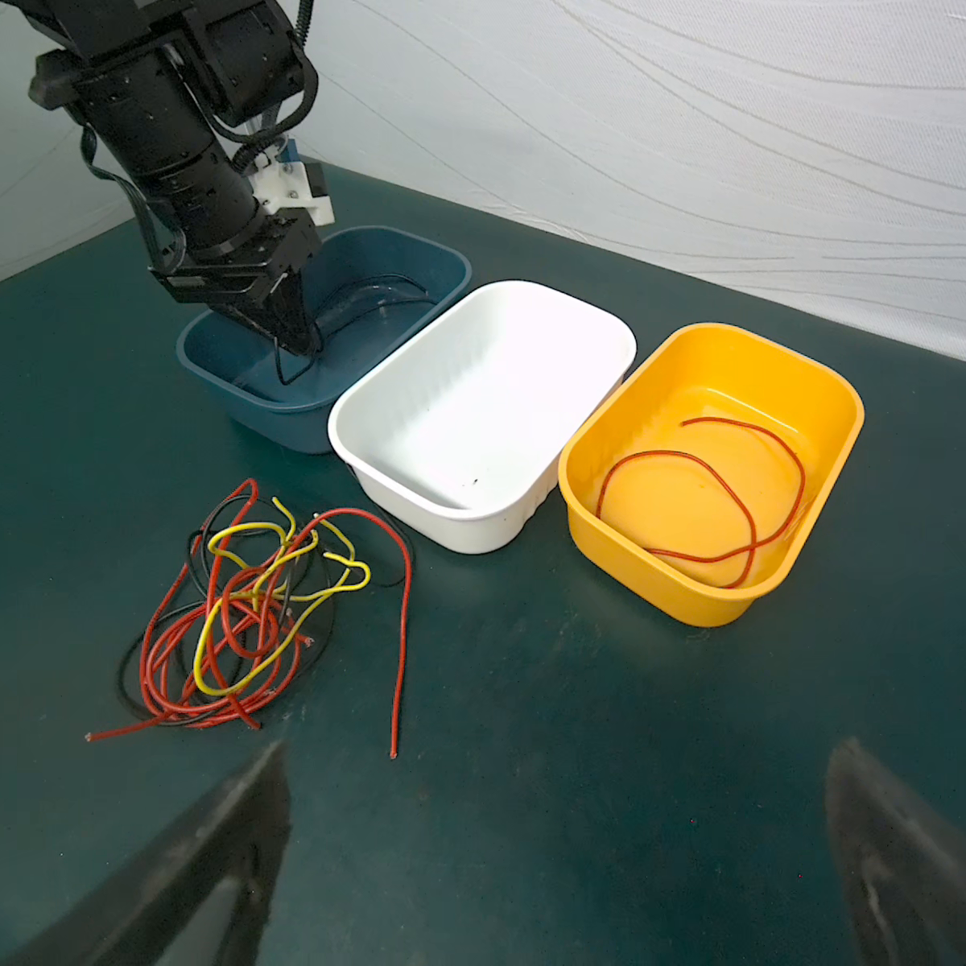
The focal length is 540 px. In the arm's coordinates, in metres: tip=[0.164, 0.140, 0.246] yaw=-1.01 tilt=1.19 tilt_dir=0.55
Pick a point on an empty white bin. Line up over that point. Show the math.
Empty white bin: at (396, 493)
Going straight down, the gripper lands at: (536, 909)
Offset right in the image ≈ -0.096 m
Offset up in the image ≈ 0.199 m
Image right, in the arm's axes = (cos(yaw), sin(yaw)) = (cos(-1.01), sin(-1.01)) = (0.532, -0.847)
Image up, in the arm's axes = (-sin(yaw), cos(yaw)) = (0.847, 0.532)
Move = offset right × image right + offset up × image up = -0.096 × (0.532, -0.847) + 0.199 × (0.847, 0.532) = (0.117, 0.187) m
Goal = tip + move = (0.164, 0.140) + (0.117, 0.187) = (0.281, 0.327) m
Distance to move = √(0.117² + 0.187²) = 0.221 m
Lined up to begin with (within 0.02 m)? 0.221 ≥ 0.02, so no
